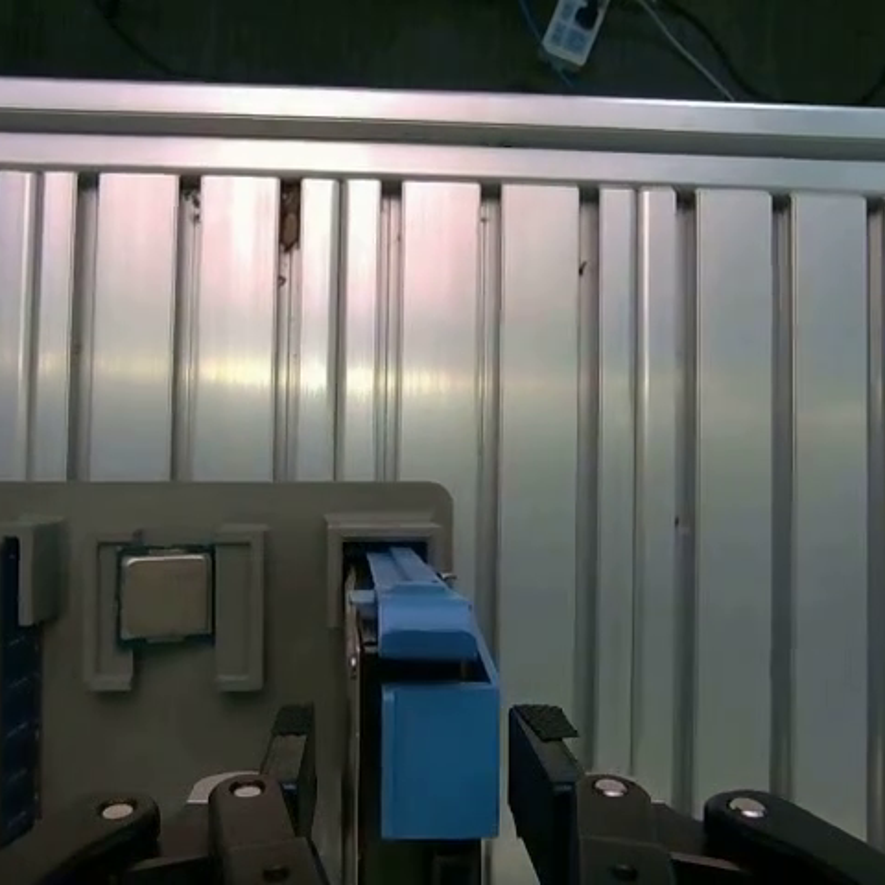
With the camera turning rightward, would whatever is at the centre of the current view leave the shot later or earlier than the square silver processor chip at (165, 594)?
later
If every pixel's y is replaced by the image height minus y, which side of the square silver processor chip at (165, 594) does the disk land on, left or right?
right
A list sorted from nearest to farthest from the camera puts the disk before the square silver processor chip at (165, 594). Is that order wrong or correct?
correct
